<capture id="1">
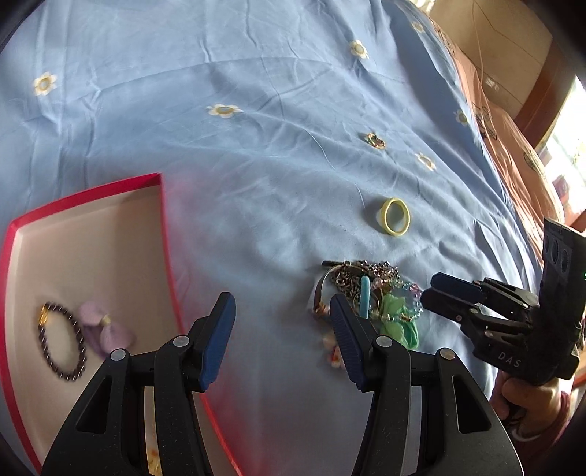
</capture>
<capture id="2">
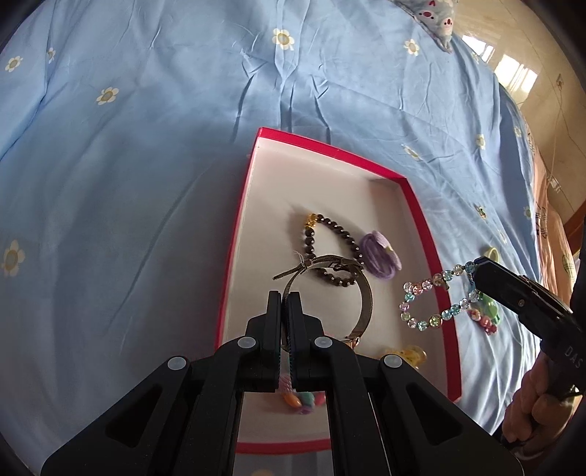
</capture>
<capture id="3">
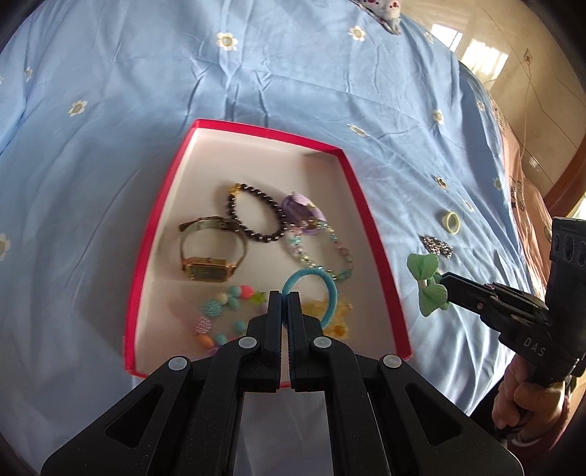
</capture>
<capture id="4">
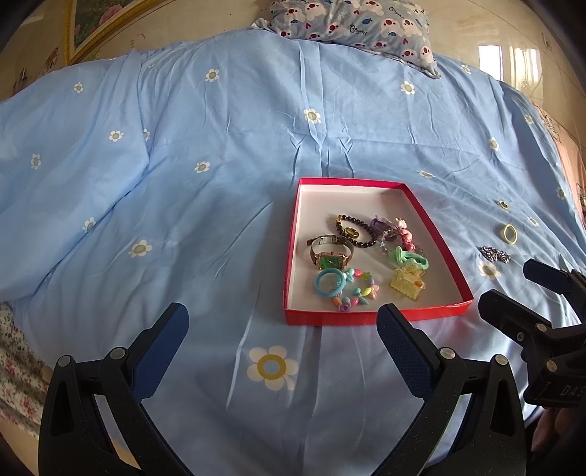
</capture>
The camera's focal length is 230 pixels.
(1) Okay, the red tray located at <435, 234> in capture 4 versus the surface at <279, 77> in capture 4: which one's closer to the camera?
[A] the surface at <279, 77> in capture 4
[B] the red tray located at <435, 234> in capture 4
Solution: B
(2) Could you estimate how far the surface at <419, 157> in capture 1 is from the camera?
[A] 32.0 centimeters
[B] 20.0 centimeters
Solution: A
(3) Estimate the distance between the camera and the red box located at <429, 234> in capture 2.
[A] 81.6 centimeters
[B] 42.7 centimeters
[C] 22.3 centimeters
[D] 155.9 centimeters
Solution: C
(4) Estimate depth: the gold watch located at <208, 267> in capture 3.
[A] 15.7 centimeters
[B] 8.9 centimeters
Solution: A
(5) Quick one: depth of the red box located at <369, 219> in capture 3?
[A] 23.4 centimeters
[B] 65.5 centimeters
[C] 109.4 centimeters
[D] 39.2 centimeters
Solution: A
